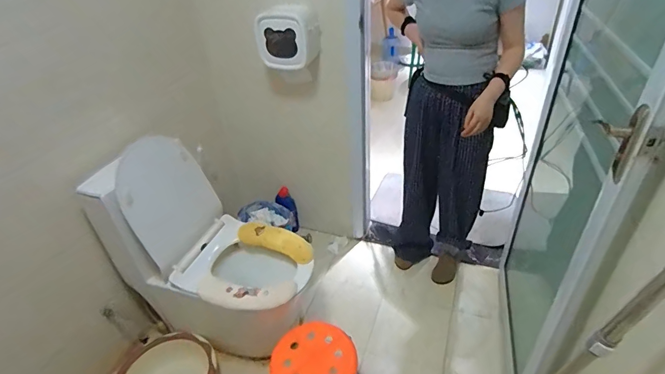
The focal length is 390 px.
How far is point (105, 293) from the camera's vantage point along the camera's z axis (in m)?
1.46

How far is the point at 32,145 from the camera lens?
1.11 metres

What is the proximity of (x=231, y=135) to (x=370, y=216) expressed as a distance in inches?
33.93

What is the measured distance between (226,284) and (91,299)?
531mm

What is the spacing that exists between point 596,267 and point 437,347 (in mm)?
860

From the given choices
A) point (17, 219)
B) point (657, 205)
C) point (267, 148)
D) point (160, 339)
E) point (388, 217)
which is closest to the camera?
point (657, 205)

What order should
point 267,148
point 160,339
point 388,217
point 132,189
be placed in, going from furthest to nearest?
1. point 388,217
2. point 267,148
3. point 160,339
4. point 132,189

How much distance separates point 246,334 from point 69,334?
0.60 meters

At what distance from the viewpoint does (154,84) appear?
1570 mm

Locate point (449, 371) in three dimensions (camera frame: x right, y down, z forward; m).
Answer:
(0.439, 0.694, 1.445)

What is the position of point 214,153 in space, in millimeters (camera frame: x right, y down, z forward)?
(-538, -155, 1779)

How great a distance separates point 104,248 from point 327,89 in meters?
1.11

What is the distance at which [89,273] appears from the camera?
4.598ft

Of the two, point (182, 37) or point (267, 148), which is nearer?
point (182, 37)

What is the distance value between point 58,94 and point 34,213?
0.37 m

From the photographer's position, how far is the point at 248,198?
1876 millimetres

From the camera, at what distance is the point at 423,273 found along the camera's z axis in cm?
182.1

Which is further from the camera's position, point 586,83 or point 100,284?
point 100,284

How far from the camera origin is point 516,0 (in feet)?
3.68

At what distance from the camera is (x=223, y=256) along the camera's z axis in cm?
145.8

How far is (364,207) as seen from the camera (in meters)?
2.01

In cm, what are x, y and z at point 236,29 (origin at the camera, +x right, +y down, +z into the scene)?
(-40.0, -65.8, 161.4)

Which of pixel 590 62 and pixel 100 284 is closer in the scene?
pixel 590 62
